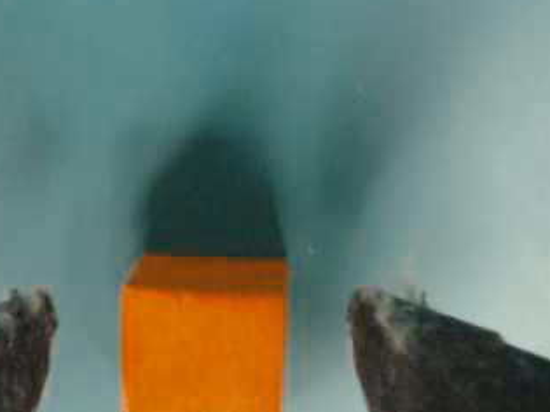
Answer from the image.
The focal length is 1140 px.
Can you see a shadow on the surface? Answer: Yes, a dark one.
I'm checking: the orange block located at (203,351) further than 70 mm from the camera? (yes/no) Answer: Yes.
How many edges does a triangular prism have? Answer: Nine edges
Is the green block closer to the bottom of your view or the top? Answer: The block is orange, not green, and it is at the bottom of the view.
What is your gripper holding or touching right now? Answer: The gripper doesn't appear to be holding anything, as there are gaps between its fingers and the object between them.
